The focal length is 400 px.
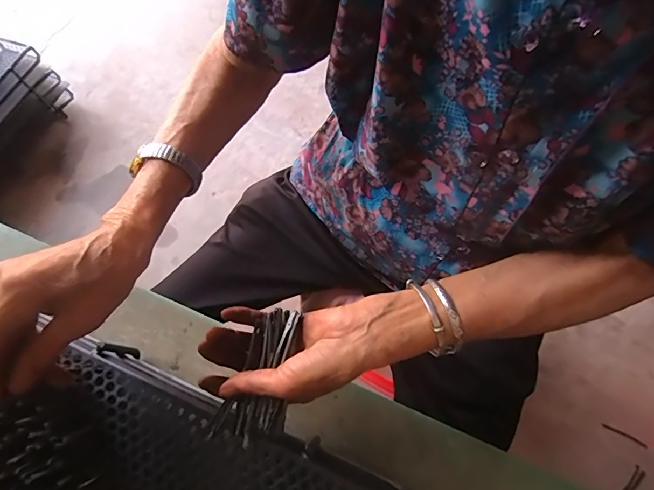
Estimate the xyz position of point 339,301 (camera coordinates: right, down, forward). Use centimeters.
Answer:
(1.8, 8.2, 58.1)

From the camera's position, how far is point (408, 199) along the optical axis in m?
0.357

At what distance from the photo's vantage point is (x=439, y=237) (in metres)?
0.389

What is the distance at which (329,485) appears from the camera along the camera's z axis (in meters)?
0.322

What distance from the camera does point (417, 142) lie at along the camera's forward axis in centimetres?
31.3

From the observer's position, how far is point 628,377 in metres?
1.019

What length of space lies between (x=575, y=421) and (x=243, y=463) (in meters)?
0.934

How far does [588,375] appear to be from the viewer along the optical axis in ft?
3.351

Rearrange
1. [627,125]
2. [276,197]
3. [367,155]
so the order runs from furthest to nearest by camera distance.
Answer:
[276,197] > [367,155] > [627,125]

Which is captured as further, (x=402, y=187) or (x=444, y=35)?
(x=402, y=187)

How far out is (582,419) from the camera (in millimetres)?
951

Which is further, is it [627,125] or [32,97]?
[32,97]

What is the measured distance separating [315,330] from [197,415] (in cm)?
14.0

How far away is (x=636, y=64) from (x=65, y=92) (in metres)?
1.575

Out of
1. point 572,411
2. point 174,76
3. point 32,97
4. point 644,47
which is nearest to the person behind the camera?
point 644,47

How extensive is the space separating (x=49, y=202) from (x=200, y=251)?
1.015 meters

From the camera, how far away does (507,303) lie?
308mm

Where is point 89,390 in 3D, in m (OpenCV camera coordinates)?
(-0.210, 0.128, 0.354)

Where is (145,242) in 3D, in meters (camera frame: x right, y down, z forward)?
(-0.142, -0.002, 0.314)

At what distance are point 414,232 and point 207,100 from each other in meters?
0.237

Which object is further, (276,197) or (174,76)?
(174,76)

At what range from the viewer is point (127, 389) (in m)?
0.351

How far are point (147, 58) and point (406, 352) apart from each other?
1.477 m
